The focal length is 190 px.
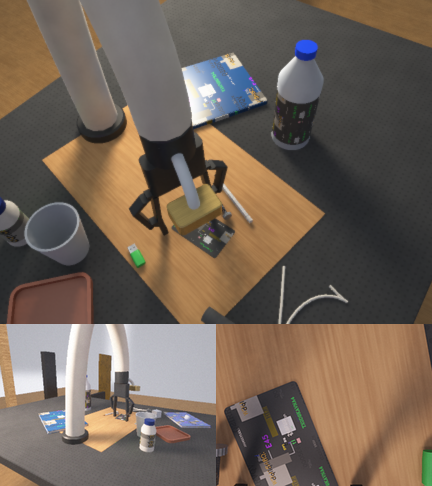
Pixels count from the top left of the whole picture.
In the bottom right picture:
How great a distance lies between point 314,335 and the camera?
12.9 cm

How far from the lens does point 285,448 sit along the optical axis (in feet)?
0.42

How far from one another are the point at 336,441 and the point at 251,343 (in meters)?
0.09

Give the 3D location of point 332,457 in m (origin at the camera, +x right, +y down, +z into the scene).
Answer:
(0.006, 0.037, 0.132)

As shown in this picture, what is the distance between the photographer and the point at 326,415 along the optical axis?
13.1cm

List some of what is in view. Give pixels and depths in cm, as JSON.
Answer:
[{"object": "card", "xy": [280, 439], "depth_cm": 12.9}]

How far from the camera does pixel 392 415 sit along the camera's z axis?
13.3 centimetres

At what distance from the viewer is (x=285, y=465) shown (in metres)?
0.13

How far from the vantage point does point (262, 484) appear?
0.13 metres

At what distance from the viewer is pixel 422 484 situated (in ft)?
0.45

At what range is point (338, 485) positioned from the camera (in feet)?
0.43

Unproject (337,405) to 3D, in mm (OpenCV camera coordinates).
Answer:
(10, 0, 131)
